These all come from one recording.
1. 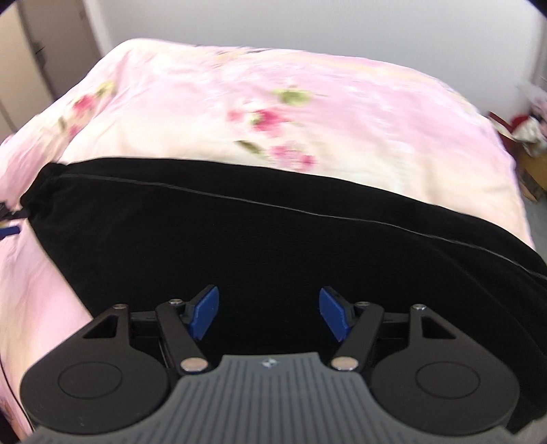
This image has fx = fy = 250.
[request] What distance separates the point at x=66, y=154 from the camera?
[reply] 40.6 cm
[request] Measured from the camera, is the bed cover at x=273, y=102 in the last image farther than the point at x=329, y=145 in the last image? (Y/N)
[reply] Y
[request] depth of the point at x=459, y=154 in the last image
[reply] 31.1 cm
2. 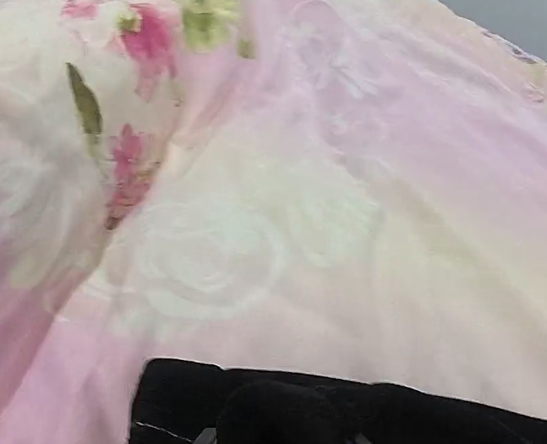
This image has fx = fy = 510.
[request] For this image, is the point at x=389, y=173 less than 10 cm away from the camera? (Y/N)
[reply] N
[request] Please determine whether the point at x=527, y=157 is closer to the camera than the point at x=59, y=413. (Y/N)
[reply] N
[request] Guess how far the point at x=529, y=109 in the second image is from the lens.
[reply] 43.2 cm
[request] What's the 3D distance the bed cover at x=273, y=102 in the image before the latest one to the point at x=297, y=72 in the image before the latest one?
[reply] 14.9 cm
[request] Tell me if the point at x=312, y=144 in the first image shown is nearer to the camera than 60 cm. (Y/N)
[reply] Y
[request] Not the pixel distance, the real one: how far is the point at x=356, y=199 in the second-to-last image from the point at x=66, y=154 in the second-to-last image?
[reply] 58.1 cm
